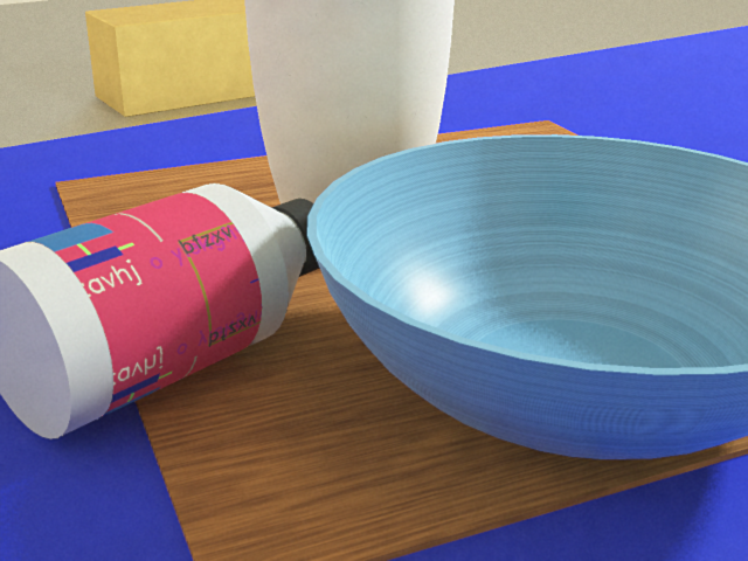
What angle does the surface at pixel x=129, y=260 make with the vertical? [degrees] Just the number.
56
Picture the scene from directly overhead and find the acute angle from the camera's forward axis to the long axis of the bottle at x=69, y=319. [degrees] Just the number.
43
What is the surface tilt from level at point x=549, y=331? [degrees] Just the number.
0
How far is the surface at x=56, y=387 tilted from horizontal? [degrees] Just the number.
90
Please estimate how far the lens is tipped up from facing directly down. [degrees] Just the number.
64
